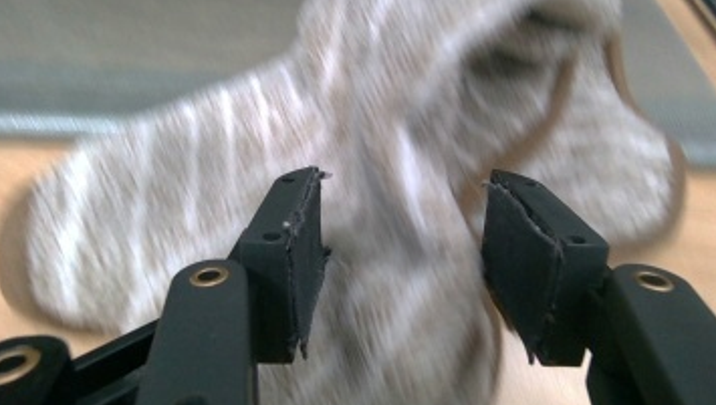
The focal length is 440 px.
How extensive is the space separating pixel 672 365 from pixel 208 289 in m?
0.06

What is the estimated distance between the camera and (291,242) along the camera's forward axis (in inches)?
3.09

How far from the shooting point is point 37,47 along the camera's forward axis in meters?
0.19

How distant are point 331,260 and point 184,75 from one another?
0.372ft

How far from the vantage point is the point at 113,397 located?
0.06 metres

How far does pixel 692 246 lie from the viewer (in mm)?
156

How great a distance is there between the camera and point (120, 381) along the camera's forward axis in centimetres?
6.4

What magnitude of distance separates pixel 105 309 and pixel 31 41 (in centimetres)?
14.5

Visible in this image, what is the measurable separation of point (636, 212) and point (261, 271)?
0.433 ft

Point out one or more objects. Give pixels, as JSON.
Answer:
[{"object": "crumpled grey-beige striped cloth", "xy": [396, 79]}]

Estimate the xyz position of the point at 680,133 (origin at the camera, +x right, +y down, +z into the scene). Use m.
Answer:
(0.142, -0.030, 0.187)

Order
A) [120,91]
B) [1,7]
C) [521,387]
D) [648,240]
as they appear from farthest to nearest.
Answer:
[1,7] > [120,91] > [648,240] > [521,387]

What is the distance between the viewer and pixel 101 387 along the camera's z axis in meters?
0.06

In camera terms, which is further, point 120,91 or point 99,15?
point 99,15

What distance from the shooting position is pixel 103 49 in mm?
189

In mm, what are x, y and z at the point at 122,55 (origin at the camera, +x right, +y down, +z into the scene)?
(-102, -64, 188)

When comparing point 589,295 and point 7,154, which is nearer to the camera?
point 589,295

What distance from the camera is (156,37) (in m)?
0.20
